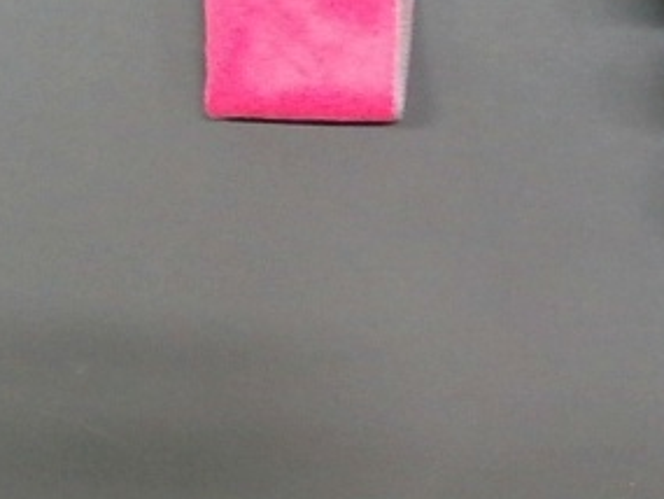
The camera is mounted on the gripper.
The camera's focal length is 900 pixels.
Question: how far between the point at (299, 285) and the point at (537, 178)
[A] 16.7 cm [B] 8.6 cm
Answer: A

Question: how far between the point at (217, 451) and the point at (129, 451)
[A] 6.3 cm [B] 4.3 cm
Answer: A

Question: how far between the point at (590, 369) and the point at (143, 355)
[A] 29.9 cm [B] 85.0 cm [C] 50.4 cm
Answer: A

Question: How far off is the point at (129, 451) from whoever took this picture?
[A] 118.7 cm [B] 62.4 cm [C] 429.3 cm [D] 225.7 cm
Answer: B

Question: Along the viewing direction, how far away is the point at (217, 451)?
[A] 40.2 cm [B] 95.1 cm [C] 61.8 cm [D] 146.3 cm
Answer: C

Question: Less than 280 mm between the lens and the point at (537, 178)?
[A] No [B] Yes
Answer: A

